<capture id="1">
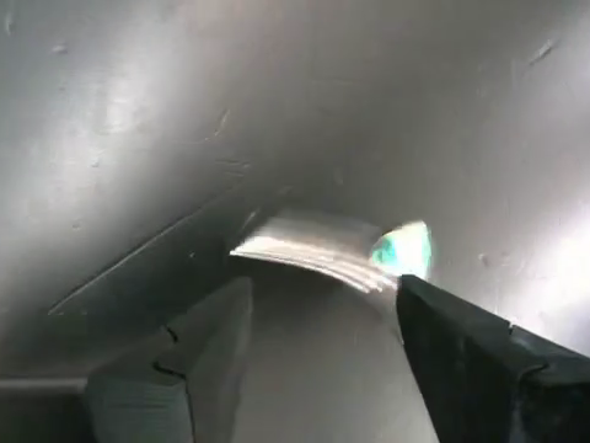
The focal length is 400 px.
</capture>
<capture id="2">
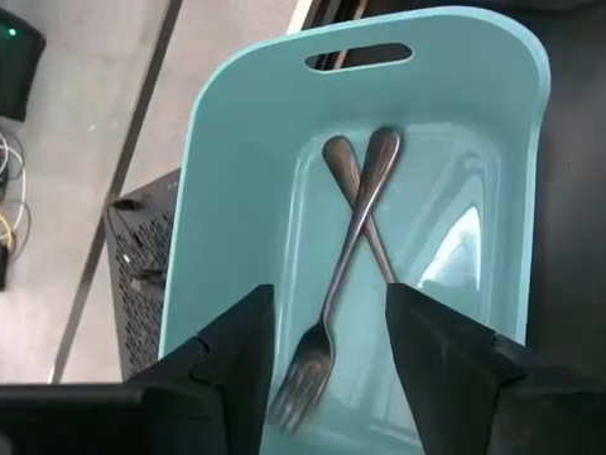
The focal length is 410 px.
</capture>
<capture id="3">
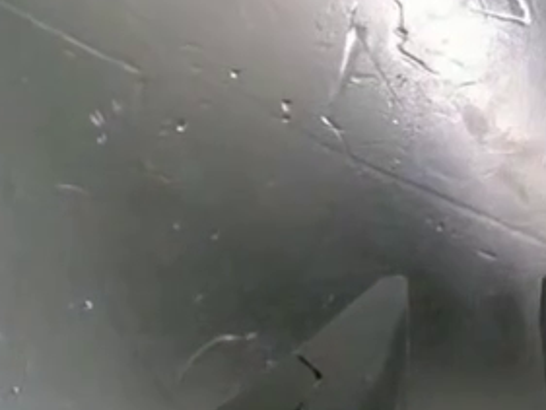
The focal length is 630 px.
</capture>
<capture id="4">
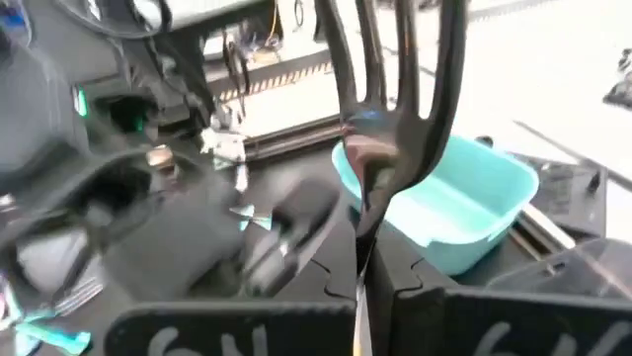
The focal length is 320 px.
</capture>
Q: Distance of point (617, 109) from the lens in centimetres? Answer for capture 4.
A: 195cm.
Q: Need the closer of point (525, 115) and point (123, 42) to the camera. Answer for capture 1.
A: Point (123, 42).
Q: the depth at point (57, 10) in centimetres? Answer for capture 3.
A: 14cm.
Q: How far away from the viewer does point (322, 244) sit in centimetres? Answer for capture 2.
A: 23cm.
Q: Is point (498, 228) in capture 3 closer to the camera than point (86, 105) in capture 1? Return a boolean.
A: False
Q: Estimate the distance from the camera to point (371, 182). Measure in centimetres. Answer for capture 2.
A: 22cm.
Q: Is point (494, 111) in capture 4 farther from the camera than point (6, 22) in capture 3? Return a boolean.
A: True
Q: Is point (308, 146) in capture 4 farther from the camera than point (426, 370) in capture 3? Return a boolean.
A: True
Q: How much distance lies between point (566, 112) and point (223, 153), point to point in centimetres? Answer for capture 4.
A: 227cm.
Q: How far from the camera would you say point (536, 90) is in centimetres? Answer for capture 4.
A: 222cm.
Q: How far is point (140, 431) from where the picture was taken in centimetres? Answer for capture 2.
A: 4cm.
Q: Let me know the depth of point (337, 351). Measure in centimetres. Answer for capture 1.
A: 12cm.
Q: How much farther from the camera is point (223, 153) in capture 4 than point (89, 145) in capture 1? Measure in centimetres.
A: 43cm.
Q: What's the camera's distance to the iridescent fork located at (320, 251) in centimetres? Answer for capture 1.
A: 12cm.
